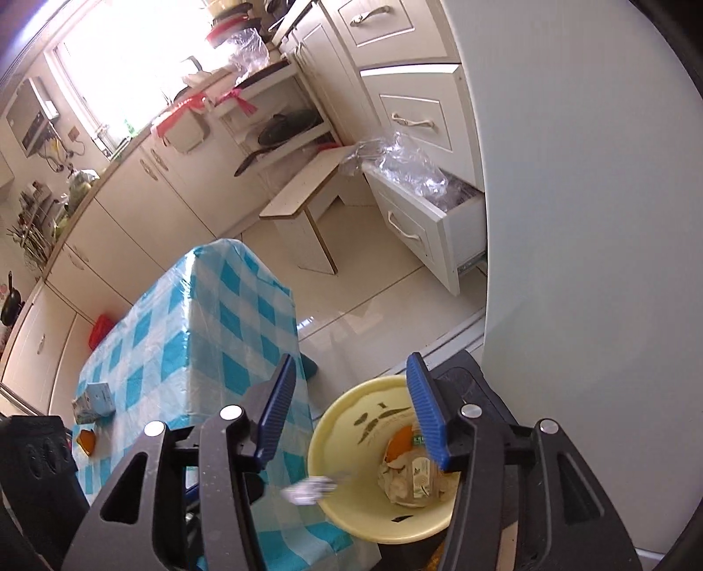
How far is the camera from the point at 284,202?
29.34 inches

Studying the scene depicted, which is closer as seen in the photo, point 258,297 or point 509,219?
point 509,219

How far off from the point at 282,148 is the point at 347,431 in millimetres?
959

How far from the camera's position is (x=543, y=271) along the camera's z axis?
0.16 meters

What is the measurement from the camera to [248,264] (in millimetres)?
570

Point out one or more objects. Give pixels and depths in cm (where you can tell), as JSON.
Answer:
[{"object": "table", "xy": [185, 352], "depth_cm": 25.1}, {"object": "small carton", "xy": [95, 402]}, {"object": "silver blister pack", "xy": [310, 490]}]

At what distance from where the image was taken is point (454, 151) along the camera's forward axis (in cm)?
38.5

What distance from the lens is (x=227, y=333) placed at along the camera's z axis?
1.170 ft

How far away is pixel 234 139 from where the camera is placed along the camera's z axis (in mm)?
929

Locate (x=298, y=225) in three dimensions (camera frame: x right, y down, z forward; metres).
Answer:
(-0.152, -0.200, 0.759)

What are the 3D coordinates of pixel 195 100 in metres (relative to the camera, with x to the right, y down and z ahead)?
(-0.623, -0.772, 0.733)

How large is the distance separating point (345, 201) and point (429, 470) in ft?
3.21

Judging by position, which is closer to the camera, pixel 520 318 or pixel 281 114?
pixel 520 318

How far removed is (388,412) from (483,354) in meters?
0.18

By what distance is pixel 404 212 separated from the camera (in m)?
0.55

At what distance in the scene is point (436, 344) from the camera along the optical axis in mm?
604

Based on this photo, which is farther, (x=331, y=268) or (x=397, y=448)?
(x=331, y=268)

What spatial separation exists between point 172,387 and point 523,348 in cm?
37.4
